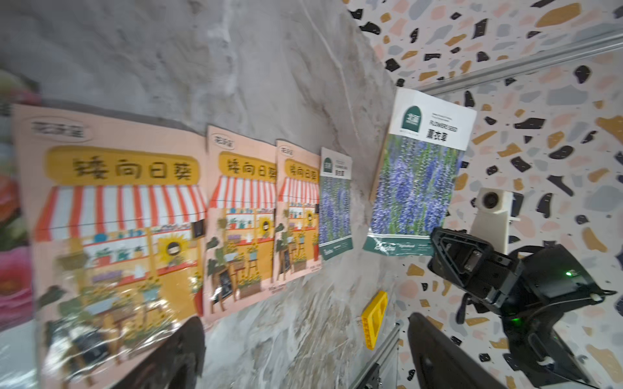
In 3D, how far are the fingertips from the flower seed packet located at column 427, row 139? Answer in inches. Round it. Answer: The flower seed packet located at column 427, row 139 is 10 in away.
